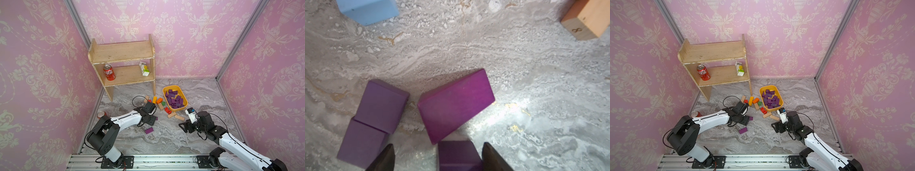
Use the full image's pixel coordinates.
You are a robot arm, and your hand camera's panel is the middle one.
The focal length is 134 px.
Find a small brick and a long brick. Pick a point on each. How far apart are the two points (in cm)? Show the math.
Small brick: at (458, 162), depth ≈ 9.0 cm
Long brick: at (455, 105), depth ≈ 9.8 cm
Gap in the image plane ≈ 3.4 cm
Depth gap = 9.8 - 9.0 = 0.8 cm
Distance = √(gap in the image plane² + depth gap²) = √(3.4² + 0.8²) = 3.5 cm
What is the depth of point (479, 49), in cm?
11.5
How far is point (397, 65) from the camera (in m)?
0.112
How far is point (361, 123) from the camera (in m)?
0.099
